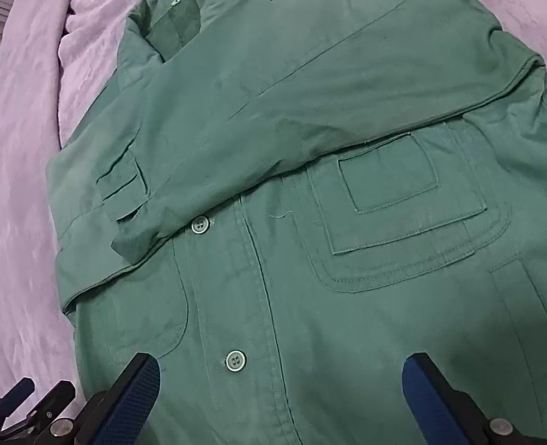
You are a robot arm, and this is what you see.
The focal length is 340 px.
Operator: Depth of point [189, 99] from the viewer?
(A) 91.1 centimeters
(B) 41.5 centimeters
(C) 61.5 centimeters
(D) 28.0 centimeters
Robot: (D)
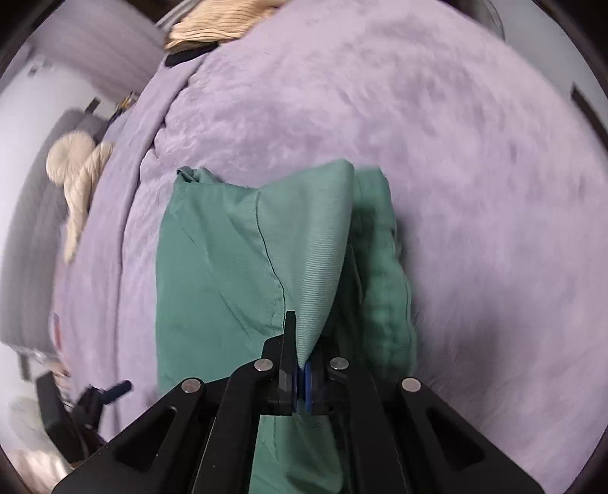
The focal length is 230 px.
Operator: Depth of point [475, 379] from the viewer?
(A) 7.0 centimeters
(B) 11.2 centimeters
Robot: (B)
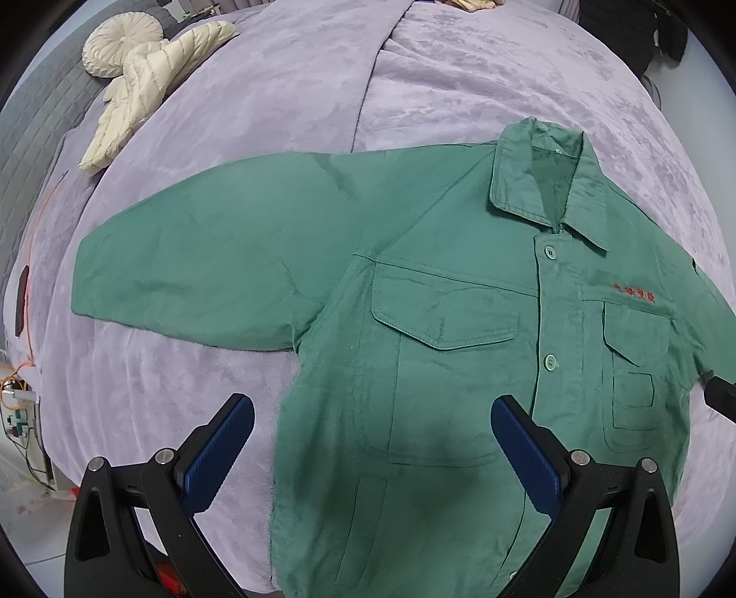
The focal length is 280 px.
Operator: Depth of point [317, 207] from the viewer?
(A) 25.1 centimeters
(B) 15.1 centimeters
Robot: (A)
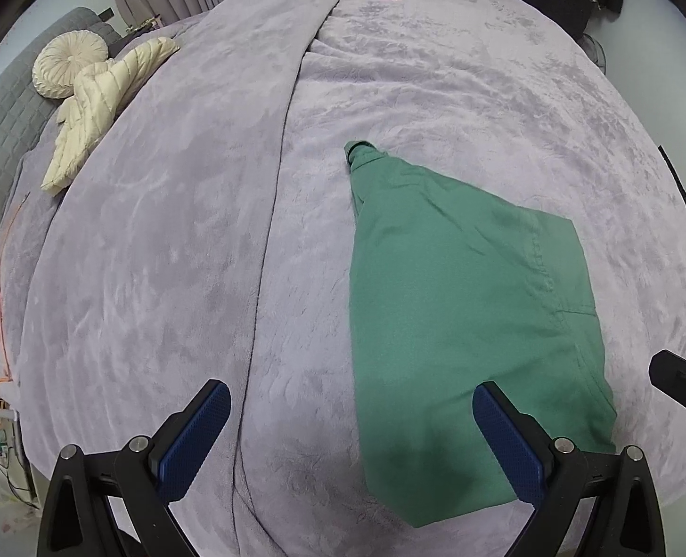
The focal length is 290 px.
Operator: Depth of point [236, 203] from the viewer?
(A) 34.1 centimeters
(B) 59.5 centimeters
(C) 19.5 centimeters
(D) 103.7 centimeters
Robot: (A)
